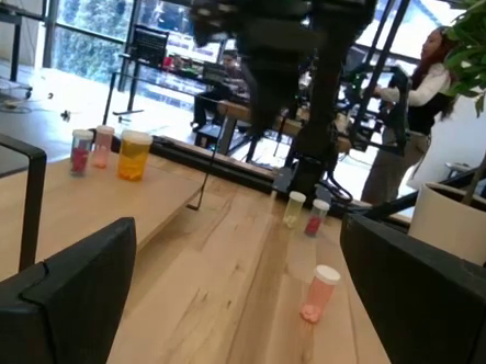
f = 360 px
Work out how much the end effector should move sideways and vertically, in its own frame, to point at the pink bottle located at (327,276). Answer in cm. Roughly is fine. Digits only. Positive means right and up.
12, -18
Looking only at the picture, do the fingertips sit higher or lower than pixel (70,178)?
lower
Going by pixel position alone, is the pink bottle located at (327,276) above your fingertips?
no
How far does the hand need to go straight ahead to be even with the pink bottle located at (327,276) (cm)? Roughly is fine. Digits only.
23
